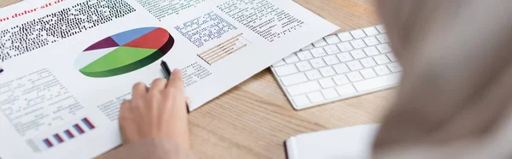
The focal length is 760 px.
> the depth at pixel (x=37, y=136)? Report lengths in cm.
91.0cm
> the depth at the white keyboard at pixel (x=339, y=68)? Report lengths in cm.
100.8cm
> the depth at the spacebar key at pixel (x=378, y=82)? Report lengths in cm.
98.7cm
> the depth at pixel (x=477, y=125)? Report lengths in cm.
65.3cm
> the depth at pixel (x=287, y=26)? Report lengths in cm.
109.0cm
